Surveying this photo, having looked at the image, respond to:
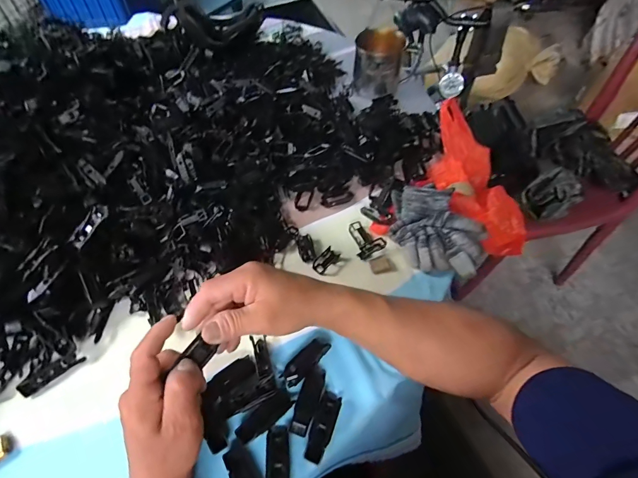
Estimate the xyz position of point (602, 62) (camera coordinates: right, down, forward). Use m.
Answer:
(1.342, -0.838, 1.799)

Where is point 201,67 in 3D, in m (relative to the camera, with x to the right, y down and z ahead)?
(-0.230, -0.333, 0.683)

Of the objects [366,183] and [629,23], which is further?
[629,23]

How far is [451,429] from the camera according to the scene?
0.611 metres

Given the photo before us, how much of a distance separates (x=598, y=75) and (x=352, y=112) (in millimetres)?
1761

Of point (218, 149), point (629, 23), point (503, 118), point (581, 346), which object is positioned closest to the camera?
point (218, 149)

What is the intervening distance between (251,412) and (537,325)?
1299 mm

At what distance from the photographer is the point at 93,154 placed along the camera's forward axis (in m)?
0.467

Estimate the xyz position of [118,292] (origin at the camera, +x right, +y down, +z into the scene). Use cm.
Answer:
(-25.6, 6.9, 42.9)

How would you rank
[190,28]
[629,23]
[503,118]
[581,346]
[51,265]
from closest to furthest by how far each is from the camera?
[51,265] → [190,28] → [503,118] → [581,346] → [629,23]

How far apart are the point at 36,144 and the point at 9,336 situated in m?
0.242

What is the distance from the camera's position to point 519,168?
113.0 centimetres

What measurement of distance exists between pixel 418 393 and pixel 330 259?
200 mm

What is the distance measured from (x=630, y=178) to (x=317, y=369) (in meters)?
1.099

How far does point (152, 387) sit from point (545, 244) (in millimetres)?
1524

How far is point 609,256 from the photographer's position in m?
1.417

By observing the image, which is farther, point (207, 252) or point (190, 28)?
point (190, 28)

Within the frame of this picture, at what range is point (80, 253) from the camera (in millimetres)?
424

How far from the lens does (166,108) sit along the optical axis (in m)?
0.582

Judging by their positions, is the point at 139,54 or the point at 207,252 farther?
the point at 139,54

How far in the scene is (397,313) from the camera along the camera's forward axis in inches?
14.06

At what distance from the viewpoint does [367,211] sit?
0.510 metres

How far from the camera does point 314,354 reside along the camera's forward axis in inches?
15.57
